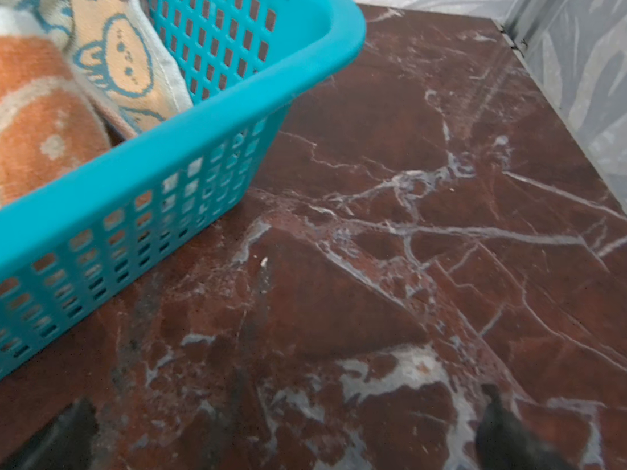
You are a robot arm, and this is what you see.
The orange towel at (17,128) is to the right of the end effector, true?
no

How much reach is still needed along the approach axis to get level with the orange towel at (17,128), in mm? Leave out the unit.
37

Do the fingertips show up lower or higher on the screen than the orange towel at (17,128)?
lower

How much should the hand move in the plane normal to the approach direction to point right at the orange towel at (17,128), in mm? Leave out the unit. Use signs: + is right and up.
-67, 58

